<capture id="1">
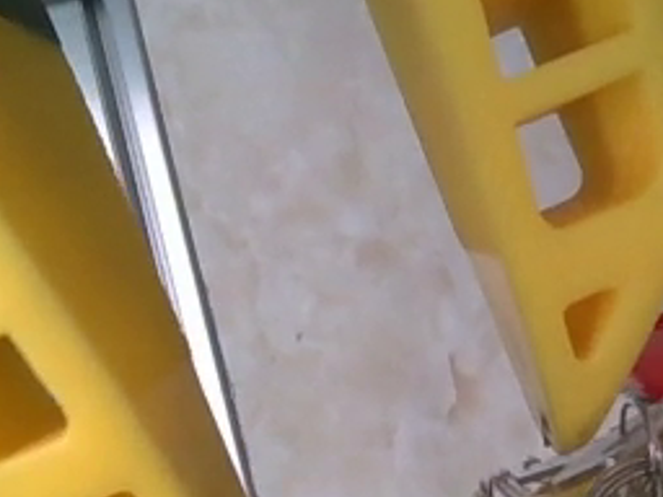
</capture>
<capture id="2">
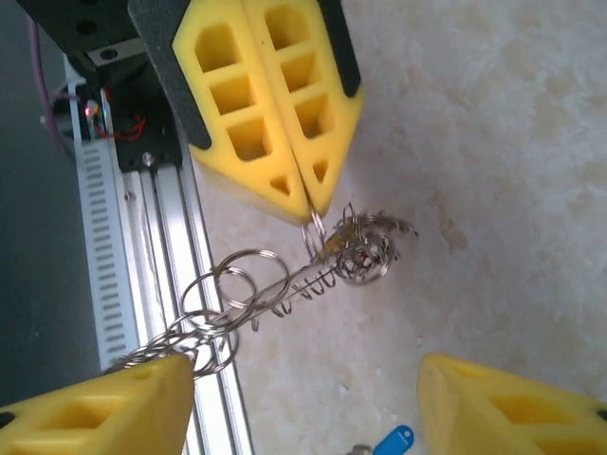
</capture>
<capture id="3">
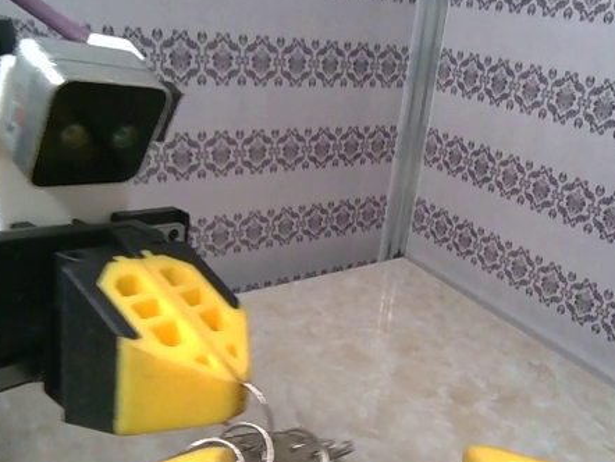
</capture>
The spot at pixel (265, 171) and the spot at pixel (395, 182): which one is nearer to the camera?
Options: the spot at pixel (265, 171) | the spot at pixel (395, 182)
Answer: the spot at pixel (265, 171)
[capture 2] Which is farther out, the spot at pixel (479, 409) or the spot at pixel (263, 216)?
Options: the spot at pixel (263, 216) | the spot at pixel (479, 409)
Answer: the spot at pixel (263, 216)
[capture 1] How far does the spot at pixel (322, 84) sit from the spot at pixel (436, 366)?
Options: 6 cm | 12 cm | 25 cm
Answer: 12 cm
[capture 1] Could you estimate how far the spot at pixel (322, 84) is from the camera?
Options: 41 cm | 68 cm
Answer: 41 cm
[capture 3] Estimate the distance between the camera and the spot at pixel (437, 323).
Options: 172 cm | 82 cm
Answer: 82 cm
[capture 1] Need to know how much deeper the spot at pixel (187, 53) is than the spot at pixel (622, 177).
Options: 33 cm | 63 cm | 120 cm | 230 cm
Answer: 33 cm
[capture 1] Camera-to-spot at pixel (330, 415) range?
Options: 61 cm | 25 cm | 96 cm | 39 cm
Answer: 39 cm
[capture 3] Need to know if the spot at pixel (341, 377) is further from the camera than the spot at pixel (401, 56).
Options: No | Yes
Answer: No
